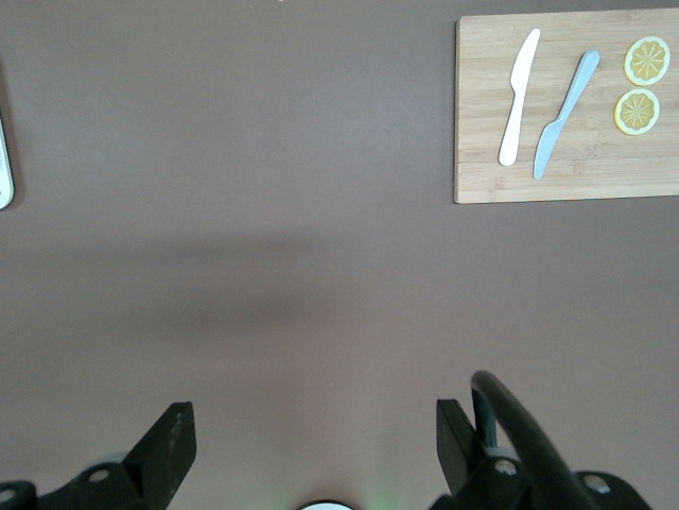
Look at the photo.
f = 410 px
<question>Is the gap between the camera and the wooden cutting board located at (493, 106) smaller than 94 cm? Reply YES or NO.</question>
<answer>YES.</answer>
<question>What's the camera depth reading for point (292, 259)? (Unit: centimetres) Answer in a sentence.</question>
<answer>The depth is 59.1 cm.</answer>
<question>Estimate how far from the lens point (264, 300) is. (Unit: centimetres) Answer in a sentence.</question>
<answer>I'd estimate 60.2 cm.</answer>
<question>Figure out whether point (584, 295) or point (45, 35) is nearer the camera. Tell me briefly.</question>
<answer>Point (45, 35), by the look of it.</answer>
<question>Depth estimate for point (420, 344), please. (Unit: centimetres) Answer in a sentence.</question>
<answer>That's 62.1 cm.</answer>
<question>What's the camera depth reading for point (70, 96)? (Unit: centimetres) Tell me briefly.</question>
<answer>Close to 54.0 cm.</answer>
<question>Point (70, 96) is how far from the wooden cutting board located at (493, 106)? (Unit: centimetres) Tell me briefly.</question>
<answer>Straight line: 56.3 cm.</answer>
